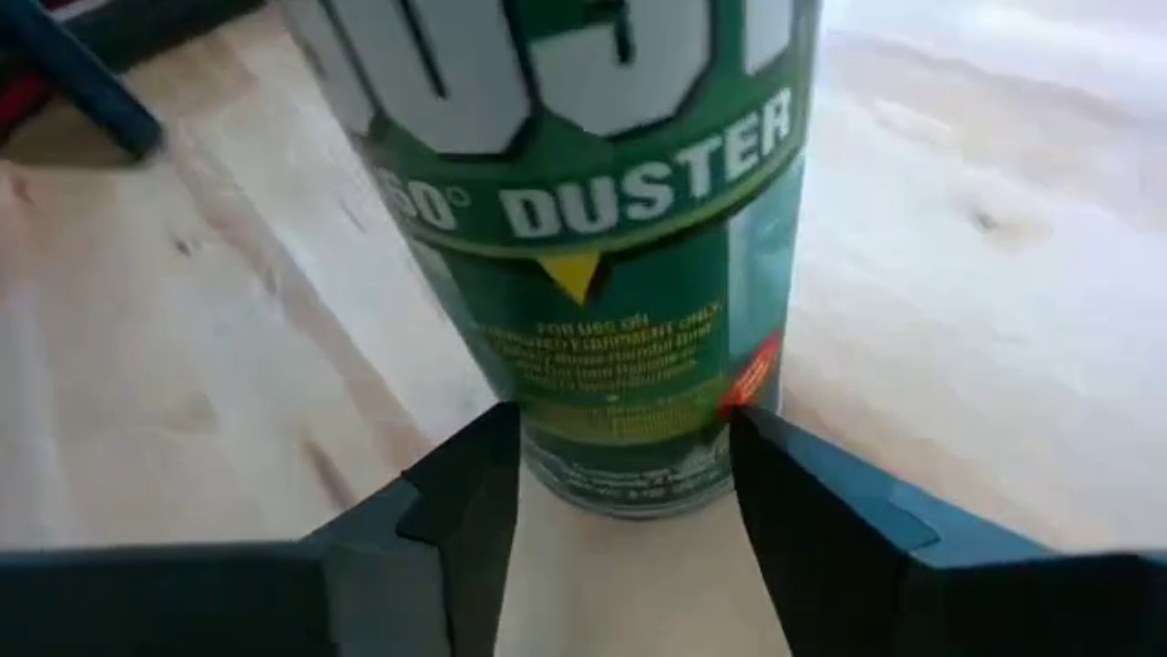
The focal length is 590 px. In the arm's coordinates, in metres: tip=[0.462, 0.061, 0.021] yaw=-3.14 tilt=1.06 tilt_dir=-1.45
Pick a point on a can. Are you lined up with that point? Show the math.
Can: at (611, 256)
Going straight down, the gripper lands at: (641, 430)
Gap right in the image ≈ 0.002 m
Gap up in the image ≈ -0.002 m
Image right, in the arm's axes = (cos(yaw), sin(yaw)) = (cos(-3.14), sin(-3.14)) = (-1.000, -0.002)
Image up, in the arm's axes = (-sin(yaw), cos(yaw)) = (0.002, -1.000)
Move = gap right × image right + gap up × image up = 0.002 × (-1.000, -0.002) + (-0.002) × (0.002, -1.000) = (-0.002, 0.002) m
Goal = tip + move = (0.462, 0.061) + (-0.002, 0.002) = (0.460, 0.063) m
Length of the move = √((-0.002)² + 0.002²) = 0.003 m
Lined up (within 0.02 m)? 0.003 < 0.02, so yes
